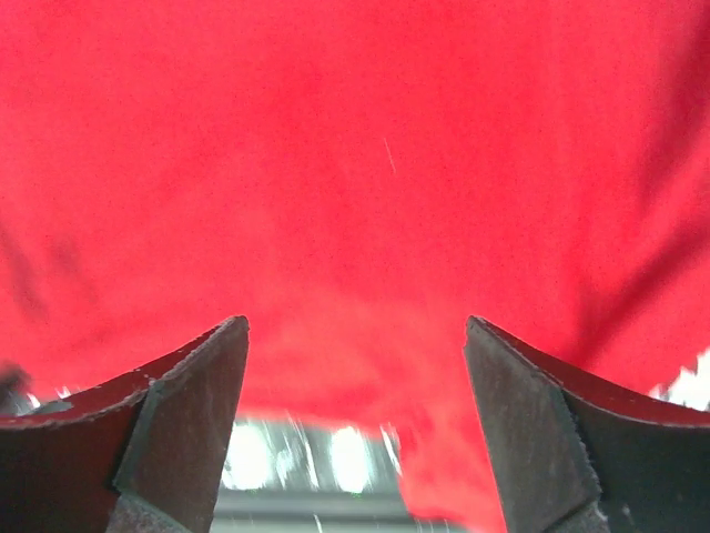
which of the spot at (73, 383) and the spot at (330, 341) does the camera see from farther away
Looks like the spot at (73, 383).
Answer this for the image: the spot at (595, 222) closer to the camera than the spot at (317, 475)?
Yep
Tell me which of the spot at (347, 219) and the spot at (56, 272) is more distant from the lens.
The spot at (56, 272) is deeper.
